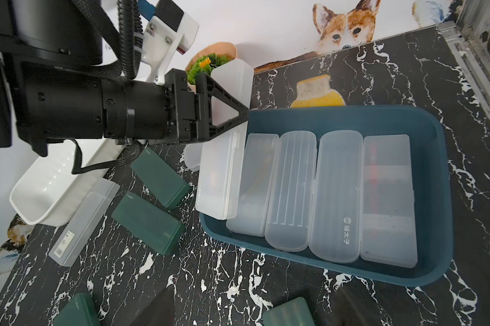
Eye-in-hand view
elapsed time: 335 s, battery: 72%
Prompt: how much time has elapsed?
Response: 335 s

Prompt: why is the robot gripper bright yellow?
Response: it isn't yellow, the gripper is black.

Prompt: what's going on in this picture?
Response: a black robot arm is holding a whitish case beside a blue bin of translucent cases, on a dark marble-patterned surface with some green boxes and a white container nearby.

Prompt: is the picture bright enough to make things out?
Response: yes, it's lit well enough to see the main objects clearly, though the bottom edge is a bit darker.

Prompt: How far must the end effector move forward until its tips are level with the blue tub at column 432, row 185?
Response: In the pointing direction, the distance still to close between the jaws and the blue tub at column 432, row 185 is 20.0 cm.

